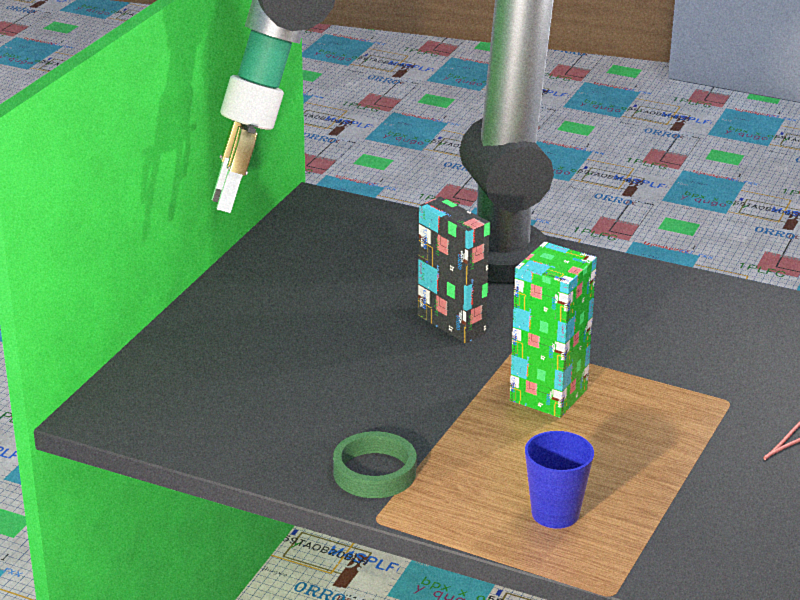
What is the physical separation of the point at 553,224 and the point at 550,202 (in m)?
0.10

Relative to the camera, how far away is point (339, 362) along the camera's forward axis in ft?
7.34

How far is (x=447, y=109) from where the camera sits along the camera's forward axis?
4.27 metres

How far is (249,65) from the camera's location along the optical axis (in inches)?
87.32

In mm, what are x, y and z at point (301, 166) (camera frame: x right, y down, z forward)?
(-145, -196, 2639)

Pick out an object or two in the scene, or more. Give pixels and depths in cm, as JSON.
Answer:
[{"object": "cup", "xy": [557, 476], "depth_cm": 190.9}]

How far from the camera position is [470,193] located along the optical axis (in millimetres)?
3908

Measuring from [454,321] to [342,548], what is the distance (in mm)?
720

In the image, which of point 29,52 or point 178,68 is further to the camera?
point 29,52

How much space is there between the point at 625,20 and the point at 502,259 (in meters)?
2.23

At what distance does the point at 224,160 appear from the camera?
228.2 centimetres

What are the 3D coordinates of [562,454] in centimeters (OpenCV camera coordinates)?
(17.9, 17.0, 197.5)

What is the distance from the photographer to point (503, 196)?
2.34 m

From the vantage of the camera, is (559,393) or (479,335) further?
(479,335)

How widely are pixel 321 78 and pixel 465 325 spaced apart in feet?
7.38

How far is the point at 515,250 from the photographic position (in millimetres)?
2407

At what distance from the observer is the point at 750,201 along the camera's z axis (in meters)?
3.88

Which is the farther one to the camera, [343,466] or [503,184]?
[503,184]
